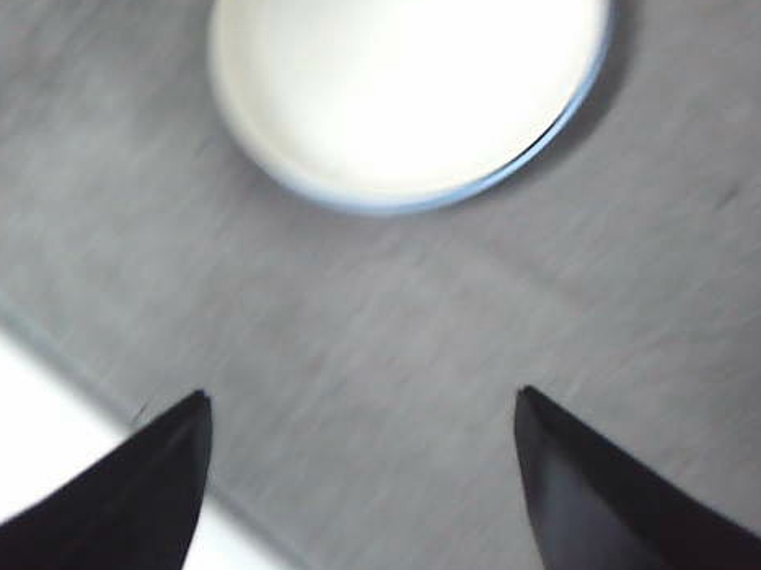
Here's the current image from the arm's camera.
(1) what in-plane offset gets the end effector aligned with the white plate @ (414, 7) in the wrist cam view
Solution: 3.0cm to the right and 4.4cm up
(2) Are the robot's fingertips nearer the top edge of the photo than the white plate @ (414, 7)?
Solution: no
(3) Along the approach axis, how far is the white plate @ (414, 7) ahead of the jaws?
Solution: 31.8cm
